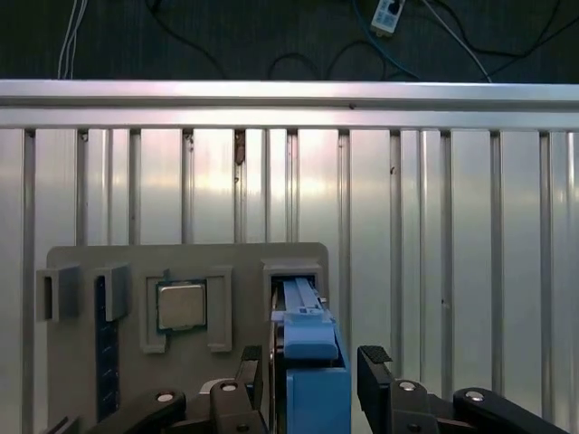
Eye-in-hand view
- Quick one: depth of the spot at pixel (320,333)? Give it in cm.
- The spot at pixel (320,333) sits about 11.6 cm away.
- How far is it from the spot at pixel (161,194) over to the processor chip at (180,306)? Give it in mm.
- I get 85 mm.
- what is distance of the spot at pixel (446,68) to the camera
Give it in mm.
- That's 1135 mm.
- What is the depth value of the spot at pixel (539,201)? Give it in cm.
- That's 28.0 cm.
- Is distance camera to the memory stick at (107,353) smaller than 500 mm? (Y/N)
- Y
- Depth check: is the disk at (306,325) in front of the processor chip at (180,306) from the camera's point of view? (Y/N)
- Y
